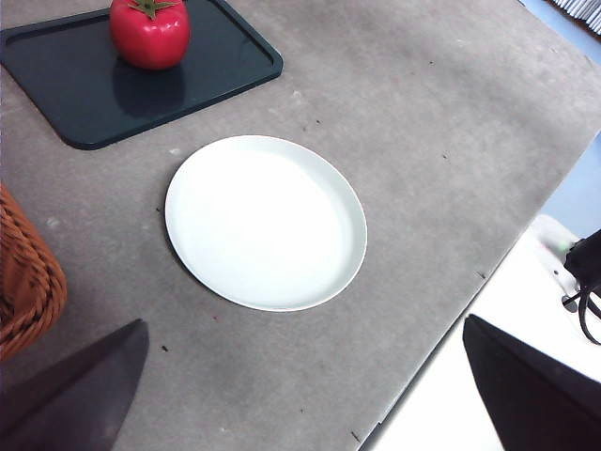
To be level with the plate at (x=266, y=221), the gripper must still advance 11 inches.
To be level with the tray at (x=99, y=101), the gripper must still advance 13 inches.
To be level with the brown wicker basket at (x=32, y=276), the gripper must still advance 5 inches.
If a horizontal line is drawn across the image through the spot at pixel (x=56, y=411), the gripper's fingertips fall above it.
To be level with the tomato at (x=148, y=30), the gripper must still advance 14 inches.
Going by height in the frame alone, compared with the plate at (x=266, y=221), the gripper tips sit lower.
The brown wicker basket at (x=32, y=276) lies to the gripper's left.
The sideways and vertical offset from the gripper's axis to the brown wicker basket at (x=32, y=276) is 7 inches to the left and 2 inches down.
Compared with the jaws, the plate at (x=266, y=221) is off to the left.
